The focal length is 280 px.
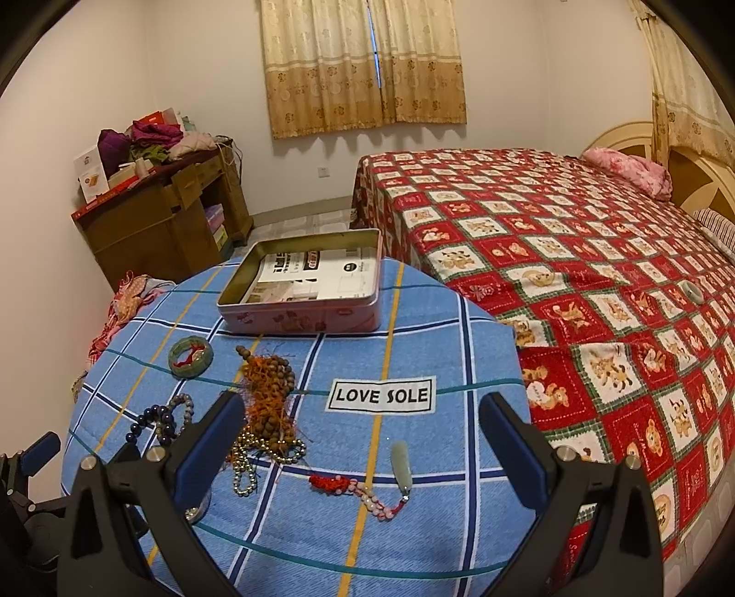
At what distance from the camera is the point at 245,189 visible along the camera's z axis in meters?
1.999

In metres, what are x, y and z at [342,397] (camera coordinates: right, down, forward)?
(-0.016, 0.078, 0.253)

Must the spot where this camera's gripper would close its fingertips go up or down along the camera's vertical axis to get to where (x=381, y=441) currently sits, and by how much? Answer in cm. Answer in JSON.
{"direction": "down", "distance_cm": 6.9}

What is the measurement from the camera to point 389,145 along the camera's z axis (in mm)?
1938

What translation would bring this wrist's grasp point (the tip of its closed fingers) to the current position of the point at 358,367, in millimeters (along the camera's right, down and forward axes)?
(-1, 17, 148)

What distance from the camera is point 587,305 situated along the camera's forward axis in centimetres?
28.6

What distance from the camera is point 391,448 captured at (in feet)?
0.685

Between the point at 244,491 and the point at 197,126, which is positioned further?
the point at 197,126

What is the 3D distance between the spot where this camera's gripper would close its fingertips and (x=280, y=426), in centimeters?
13.1

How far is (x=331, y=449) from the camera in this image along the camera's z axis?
0.707ft

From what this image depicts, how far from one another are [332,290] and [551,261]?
0.352 m

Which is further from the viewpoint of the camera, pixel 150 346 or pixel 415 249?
pixel 415 249

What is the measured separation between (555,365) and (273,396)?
0.933ft

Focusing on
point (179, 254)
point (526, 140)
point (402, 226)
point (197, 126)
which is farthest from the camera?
point (526, 140)

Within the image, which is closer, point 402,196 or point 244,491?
point 244,491

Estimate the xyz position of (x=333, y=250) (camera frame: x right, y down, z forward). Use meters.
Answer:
(-0.039, -0.095, 0.421)

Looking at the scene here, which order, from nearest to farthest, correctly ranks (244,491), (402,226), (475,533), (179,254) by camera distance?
(475,533) → (244,491) → (402,226) → (179,254)

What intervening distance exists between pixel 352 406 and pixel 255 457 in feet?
0.332

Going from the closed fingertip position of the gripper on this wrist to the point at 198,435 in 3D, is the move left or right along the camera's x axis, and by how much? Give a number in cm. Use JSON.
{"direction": "left", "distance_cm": 5.2}

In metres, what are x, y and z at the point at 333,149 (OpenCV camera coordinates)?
(-0.198, -1.267, 1.915)

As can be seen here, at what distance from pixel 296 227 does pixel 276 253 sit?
176.4 cm

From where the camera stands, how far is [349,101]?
160.9cm

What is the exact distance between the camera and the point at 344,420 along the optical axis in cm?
23.4

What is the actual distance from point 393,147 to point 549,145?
5.157 feet

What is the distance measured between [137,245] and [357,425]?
1337 mm

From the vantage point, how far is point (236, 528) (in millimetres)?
160

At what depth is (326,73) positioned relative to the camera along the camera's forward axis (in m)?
1.443
